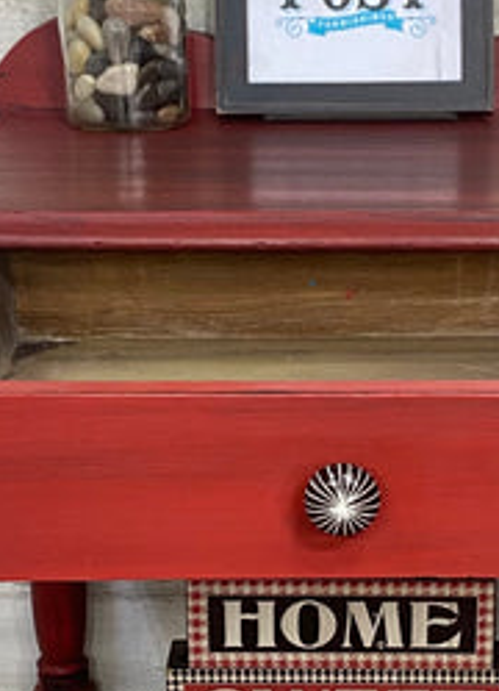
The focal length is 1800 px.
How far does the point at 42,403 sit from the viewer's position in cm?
115

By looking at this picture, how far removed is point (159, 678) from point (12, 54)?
0.66m

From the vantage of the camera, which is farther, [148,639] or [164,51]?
[148,639]

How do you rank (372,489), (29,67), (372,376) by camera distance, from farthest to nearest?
1. (29,67)
2. (372,376)
3. (372,489)

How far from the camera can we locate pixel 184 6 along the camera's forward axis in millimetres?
1586

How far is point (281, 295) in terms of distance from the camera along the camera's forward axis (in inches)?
59.0

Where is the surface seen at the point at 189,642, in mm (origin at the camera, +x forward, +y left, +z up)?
(1584, 53, -263)

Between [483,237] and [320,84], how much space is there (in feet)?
1.24

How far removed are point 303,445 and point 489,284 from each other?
1.30ft

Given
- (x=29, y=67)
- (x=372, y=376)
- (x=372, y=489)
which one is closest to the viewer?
(x=372, y=489)

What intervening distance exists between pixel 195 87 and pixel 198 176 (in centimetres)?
26

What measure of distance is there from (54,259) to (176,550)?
0.39 meters

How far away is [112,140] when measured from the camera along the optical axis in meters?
1.55

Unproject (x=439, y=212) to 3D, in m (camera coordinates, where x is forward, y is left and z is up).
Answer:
(1.31, -0.14, 0.10)

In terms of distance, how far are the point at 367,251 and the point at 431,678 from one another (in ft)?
1.37

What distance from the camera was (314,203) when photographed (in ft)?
4.40

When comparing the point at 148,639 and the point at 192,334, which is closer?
the point at 192,334

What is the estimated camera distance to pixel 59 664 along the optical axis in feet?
6.01

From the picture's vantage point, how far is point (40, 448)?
3.81ft

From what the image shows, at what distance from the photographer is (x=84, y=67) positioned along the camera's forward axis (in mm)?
1563

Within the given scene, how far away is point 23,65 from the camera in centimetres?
169

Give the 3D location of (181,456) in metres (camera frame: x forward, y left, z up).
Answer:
(1.17, 0.04, -0.07)
